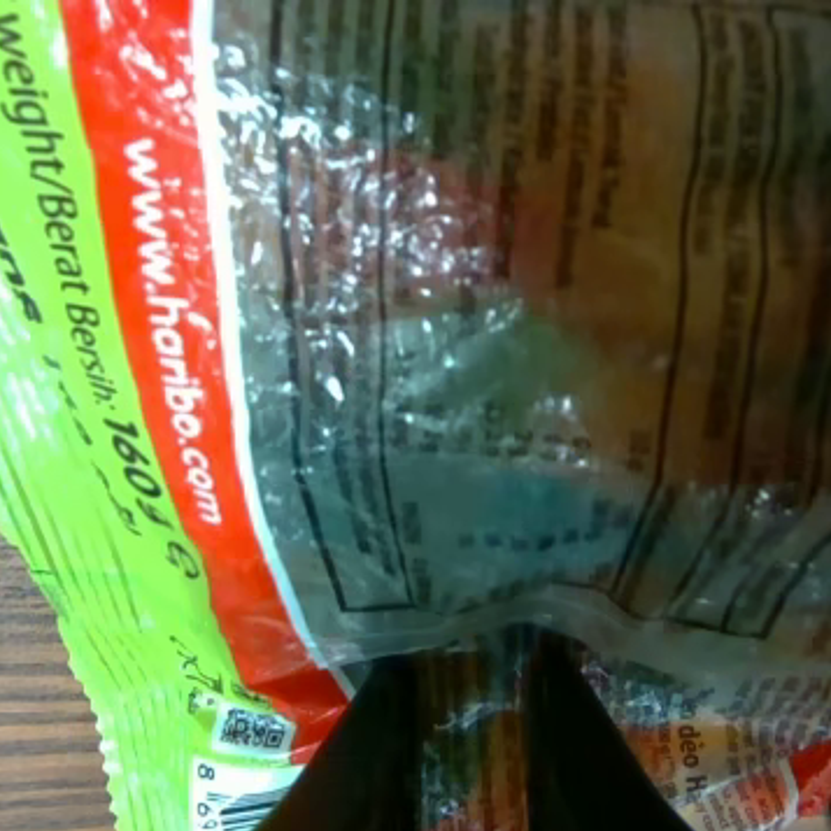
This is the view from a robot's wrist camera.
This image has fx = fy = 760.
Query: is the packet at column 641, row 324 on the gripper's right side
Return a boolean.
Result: true
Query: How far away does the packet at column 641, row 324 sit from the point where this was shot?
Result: I'd estimate 0.052 m.
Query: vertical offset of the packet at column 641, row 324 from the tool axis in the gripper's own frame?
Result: Nudge it 0.055 m up.
